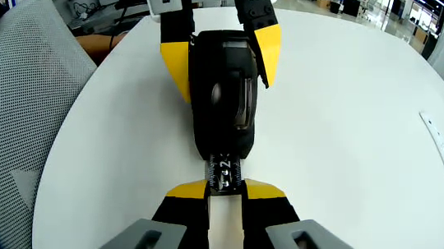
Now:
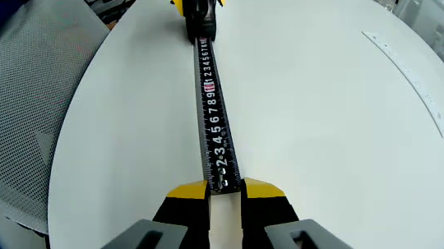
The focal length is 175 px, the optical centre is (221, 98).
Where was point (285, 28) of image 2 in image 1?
[348, 120]
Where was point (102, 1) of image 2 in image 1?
[114, 7]
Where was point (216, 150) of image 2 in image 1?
moved
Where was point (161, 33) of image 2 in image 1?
[157, 102]
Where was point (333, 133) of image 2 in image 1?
out of view
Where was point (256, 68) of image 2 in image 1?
hidden
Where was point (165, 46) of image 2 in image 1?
[158, 141]
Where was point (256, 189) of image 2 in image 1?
on the gripper
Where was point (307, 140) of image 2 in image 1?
out of view
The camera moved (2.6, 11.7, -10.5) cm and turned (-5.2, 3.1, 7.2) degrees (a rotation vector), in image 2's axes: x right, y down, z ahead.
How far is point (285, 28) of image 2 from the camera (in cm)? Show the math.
Match in image 1: (348, 120)
Lens distortion: too large to triangulate
Estimated depth ≈ 27.6 cm
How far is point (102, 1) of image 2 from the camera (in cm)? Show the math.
Match in image 1: (114, 7)
Lens distortion: too large to triangulate
Estimated depth ≈ 92.1 cm
